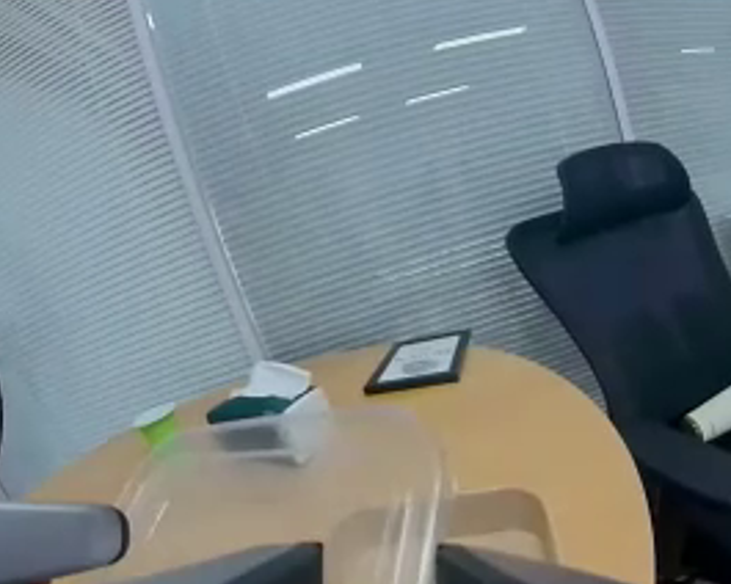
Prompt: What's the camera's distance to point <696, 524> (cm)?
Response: 41 cm

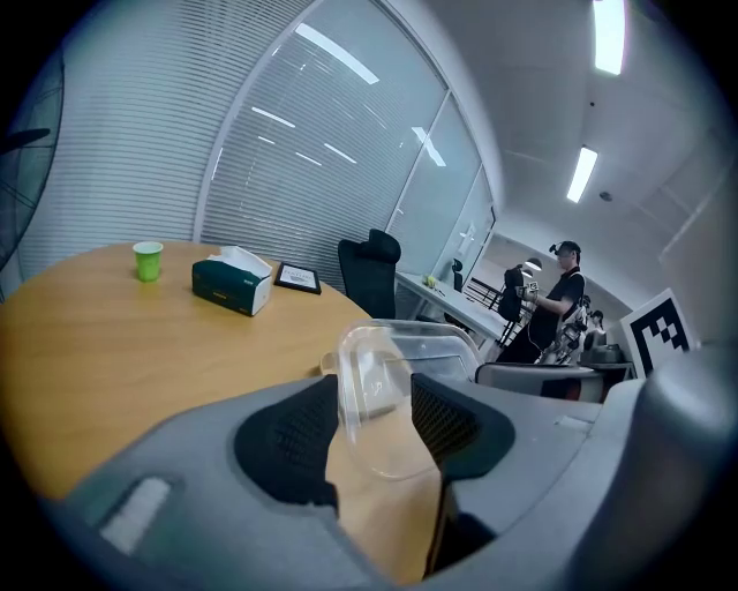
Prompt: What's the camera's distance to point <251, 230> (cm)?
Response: 69 cm

